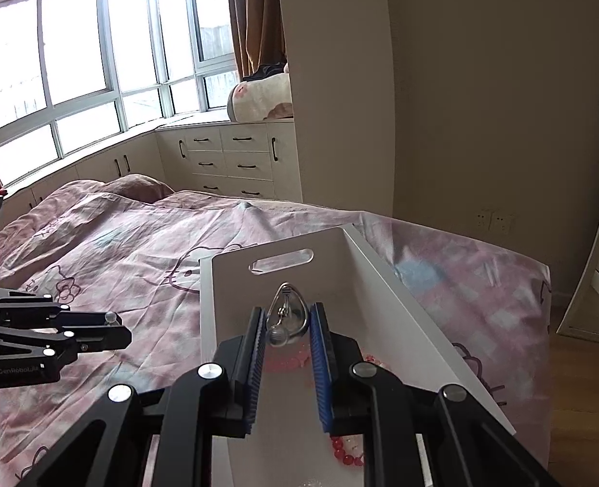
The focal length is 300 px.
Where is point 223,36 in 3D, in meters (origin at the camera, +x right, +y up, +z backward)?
(-0.596, 1.670, -1.908)

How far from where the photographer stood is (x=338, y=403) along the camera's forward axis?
0.072 meters

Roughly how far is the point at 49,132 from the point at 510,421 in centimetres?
288.9

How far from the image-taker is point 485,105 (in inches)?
29.67

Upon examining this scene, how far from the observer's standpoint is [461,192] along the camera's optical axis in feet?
3.143

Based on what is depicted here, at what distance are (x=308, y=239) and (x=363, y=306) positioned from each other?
0.101 metres

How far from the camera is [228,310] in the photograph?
355 mm

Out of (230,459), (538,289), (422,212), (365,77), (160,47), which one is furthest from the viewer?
(160,47)

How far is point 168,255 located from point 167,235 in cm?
8.7

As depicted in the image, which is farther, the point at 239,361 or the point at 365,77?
the point at 365,77

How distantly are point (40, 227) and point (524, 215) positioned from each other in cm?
173.7

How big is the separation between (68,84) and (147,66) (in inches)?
34.62

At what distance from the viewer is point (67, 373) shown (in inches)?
11.56

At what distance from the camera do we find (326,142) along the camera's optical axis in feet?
3.352

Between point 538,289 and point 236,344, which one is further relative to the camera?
point 538,289

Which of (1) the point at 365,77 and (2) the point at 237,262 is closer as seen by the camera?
(2) the point at 237,262

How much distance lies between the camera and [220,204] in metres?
0.688

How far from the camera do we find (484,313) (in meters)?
0.309

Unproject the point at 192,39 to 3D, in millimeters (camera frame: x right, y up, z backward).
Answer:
(-910, 1762, -1996)

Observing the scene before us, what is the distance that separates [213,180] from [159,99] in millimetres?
1508

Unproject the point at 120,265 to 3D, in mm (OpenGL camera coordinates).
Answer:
(-354, -46, -509)

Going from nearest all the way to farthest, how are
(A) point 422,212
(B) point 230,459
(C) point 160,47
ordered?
(B) point 230,459 < (A) point 422,212 < (C) point 160,47

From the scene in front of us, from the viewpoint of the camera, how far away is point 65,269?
1.577ft
